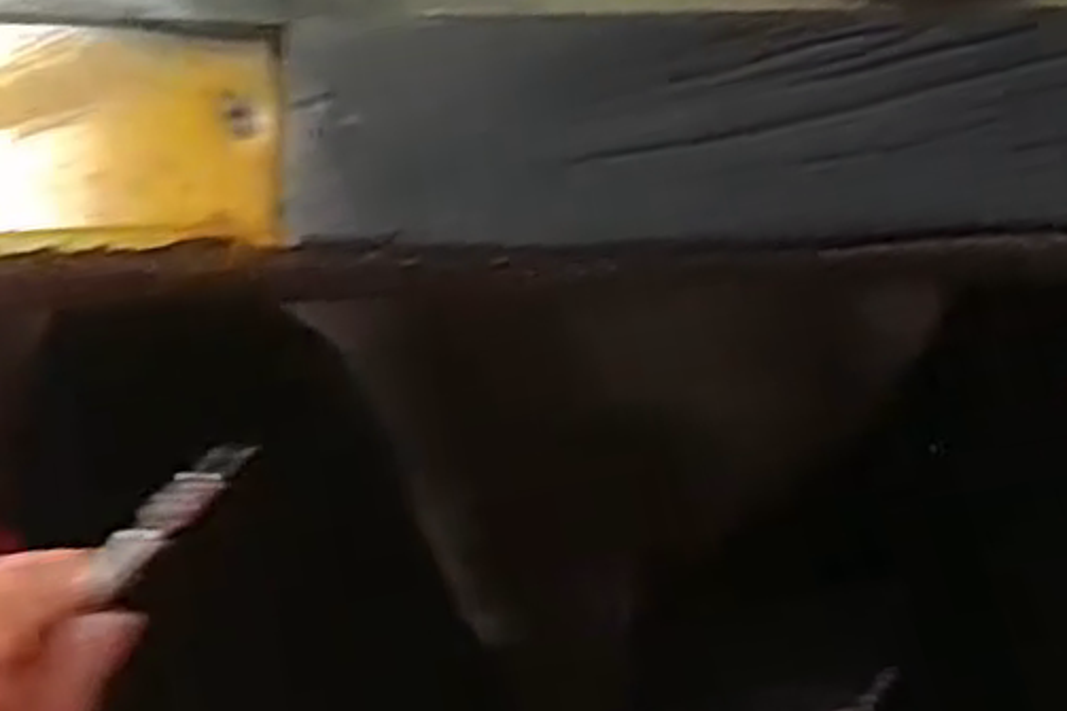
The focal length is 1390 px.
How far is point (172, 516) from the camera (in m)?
0.26
